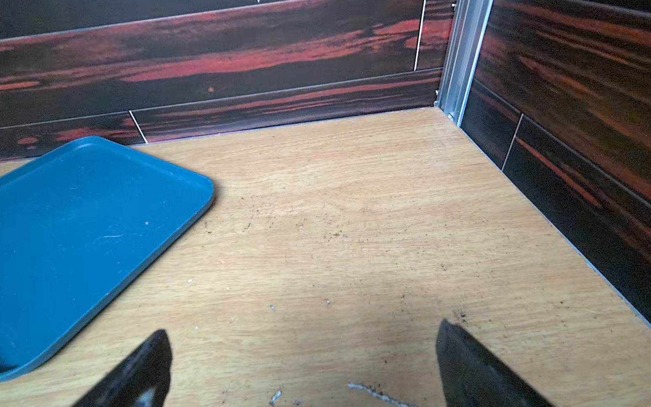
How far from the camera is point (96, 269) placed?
0.248 metres

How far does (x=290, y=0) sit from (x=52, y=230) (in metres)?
0.383

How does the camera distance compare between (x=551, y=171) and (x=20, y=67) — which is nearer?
(x=551, y=171)

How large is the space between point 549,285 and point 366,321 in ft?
0.466

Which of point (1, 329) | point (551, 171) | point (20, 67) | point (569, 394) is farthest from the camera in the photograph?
point (20, 67)

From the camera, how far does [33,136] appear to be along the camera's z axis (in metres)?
0.416

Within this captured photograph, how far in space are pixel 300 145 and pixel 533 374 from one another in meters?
0.306

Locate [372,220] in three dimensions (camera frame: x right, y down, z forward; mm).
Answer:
(45, 15, 283)

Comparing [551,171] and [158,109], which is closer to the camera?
[551,171]

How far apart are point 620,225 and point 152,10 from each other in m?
0.545

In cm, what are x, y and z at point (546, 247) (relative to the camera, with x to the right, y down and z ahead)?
(18.6, 3.4, 25.8)

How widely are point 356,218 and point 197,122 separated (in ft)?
1.032

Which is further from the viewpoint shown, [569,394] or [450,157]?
[450,157]

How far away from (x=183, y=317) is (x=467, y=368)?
0.205 m

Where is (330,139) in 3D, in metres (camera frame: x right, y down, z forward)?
(0.005, -0.085, 0.392)

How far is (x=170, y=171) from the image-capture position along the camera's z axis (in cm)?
34.1

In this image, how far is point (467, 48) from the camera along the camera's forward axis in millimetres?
404

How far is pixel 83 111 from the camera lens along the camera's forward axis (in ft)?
1.320

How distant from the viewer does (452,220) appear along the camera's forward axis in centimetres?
28.0

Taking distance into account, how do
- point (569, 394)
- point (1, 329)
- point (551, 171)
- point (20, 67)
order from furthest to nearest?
point (20, 67) → point (551, 171) → point (1, 329) → point (569, 394)

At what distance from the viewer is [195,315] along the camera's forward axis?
0.217 metres

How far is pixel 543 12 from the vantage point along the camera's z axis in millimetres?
304

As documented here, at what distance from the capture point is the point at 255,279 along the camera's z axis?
239 mm
